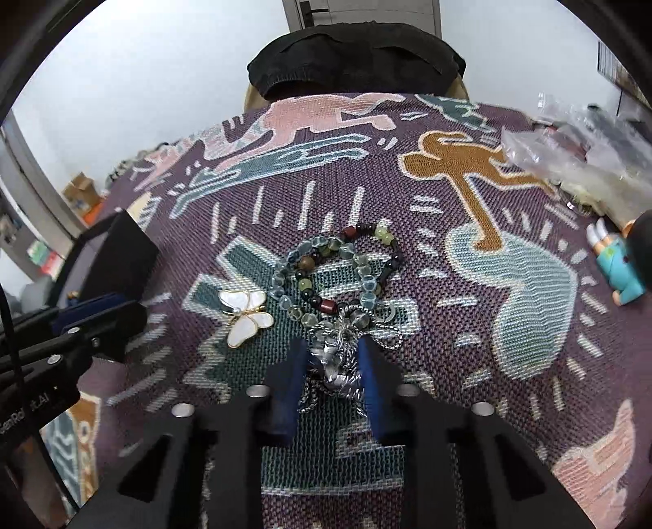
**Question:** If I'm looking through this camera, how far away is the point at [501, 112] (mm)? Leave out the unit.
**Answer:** 264

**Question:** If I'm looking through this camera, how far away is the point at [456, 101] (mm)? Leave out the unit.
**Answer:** 282

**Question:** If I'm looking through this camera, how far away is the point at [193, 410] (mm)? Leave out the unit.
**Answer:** 64

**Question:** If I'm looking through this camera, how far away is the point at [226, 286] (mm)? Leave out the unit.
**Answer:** 164

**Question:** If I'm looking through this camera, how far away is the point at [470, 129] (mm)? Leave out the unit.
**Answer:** 246

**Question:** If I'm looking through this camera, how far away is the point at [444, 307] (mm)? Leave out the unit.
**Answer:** 132

